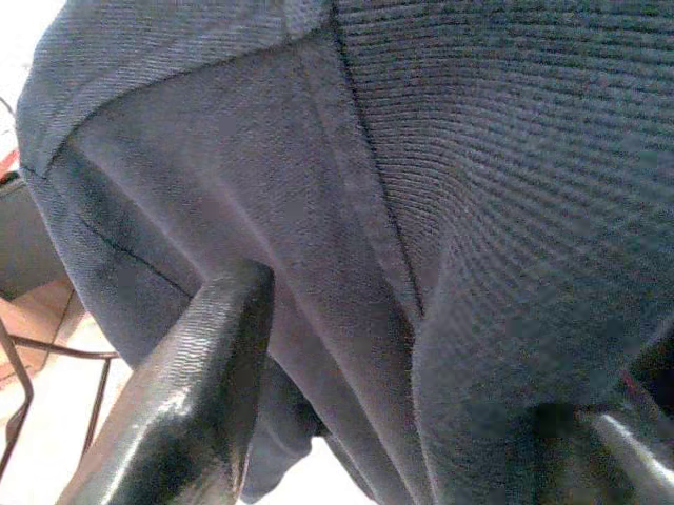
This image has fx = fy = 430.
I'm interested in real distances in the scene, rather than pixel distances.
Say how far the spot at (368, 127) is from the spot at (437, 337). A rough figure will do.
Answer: 4 centimeters
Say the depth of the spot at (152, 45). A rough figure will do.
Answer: 8 centimeters
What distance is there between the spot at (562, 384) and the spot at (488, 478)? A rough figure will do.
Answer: 2 centimeters
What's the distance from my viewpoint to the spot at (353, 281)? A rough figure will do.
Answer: 10 centimeters
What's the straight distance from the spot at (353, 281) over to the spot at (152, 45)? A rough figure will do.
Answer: 6 centimeters
